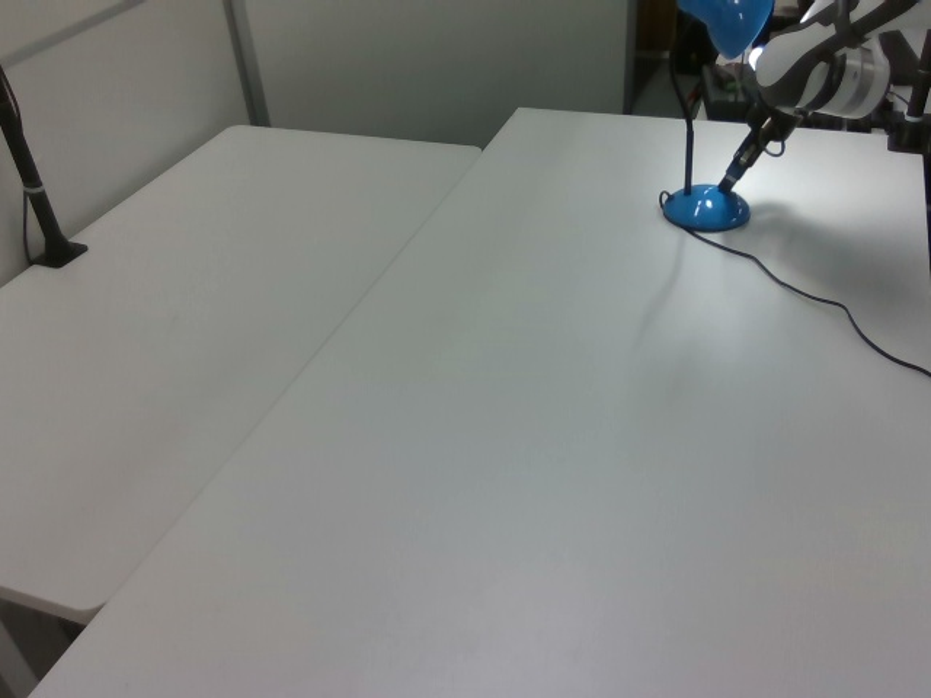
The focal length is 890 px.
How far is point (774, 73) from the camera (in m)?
1.152
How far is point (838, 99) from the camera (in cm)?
116.8
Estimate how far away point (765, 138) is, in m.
1.345
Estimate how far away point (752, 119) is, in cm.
134.5
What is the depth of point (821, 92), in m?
1.155
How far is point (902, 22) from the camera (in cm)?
102.3
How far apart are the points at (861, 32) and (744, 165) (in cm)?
32.6
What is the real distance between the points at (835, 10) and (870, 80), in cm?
12.9
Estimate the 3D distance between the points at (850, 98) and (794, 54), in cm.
10.6
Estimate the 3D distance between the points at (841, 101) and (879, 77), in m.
0.055
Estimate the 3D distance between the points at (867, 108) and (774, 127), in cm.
16.0
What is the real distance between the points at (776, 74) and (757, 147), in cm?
21.6
